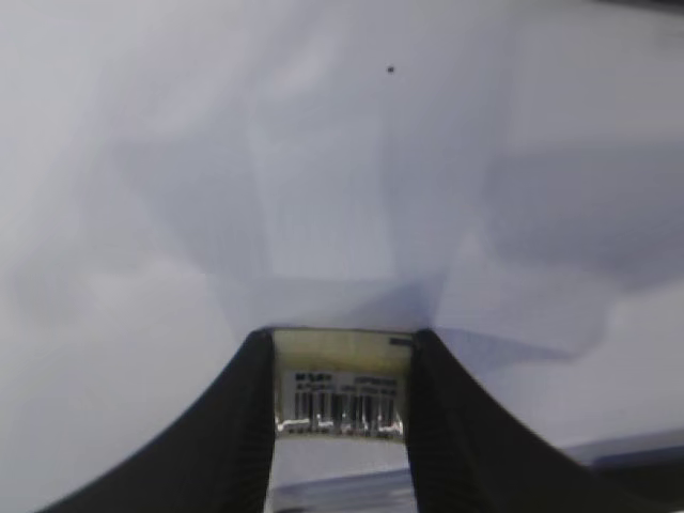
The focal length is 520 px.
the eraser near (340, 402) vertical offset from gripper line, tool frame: down 5 millimeters
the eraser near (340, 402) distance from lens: 112 millimeters
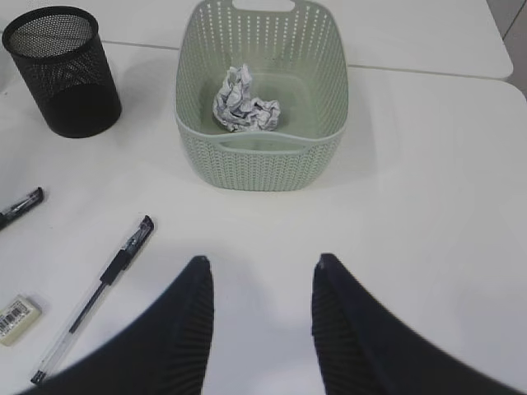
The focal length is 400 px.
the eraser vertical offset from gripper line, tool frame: down 148 millimeters
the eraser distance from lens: 309 millimeters
